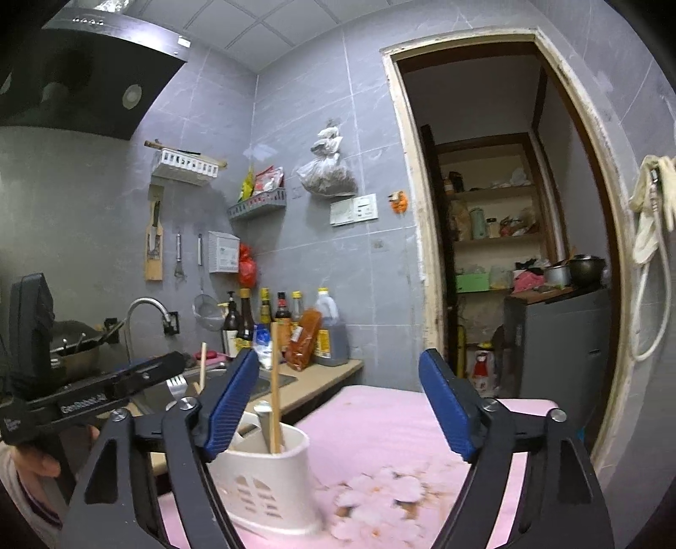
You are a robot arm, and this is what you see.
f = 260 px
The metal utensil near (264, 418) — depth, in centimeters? ~23.0 cm.
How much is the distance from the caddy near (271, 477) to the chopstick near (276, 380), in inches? ~3.9 in.
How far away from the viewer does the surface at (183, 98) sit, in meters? ~0.782 m.
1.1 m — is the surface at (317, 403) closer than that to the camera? Yes.
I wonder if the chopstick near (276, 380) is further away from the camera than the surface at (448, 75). No.
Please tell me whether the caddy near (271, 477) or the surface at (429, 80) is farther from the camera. The surface at (429, 80).
